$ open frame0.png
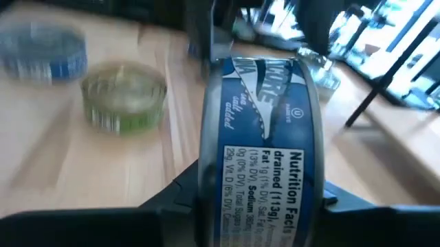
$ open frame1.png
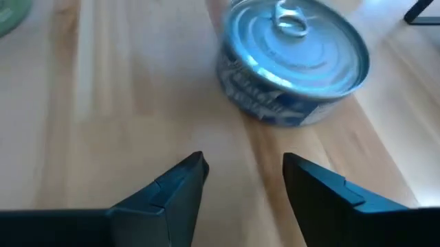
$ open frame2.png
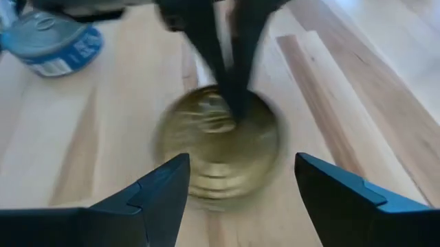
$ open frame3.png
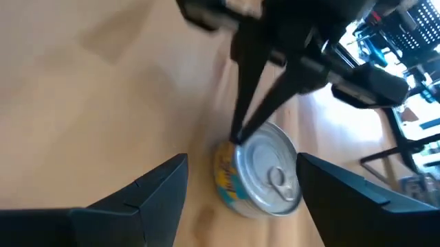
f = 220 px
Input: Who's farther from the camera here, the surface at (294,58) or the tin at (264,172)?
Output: The tin at (264,172) is deeper.
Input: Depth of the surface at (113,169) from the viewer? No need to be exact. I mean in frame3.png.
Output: The camera is 15 centimetres from the surface at (113,169).
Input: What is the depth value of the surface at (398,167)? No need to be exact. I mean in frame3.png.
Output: About 35 centimetres.
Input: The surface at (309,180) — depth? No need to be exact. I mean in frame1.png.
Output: I'd estimate 8 centimetres.
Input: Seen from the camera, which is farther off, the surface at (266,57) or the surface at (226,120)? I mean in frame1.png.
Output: That would be the surface at (226,120).
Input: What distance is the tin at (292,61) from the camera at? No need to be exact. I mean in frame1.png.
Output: Somewhere near 12 centimetres.
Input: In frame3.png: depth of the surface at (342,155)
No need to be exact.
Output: Depth: 36 centimetres.
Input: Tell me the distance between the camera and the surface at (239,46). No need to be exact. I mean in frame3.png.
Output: 17 centimetres.
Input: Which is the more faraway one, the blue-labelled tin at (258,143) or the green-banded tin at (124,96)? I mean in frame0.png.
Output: I think the green-banded tin.
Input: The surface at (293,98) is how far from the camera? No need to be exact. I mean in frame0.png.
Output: 7 centimetres.
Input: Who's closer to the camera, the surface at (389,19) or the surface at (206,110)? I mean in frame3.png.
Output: The surface at (206,110), I think.
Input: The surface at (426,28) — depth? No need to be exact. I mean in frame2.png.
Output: 23 centimetres, roughly.
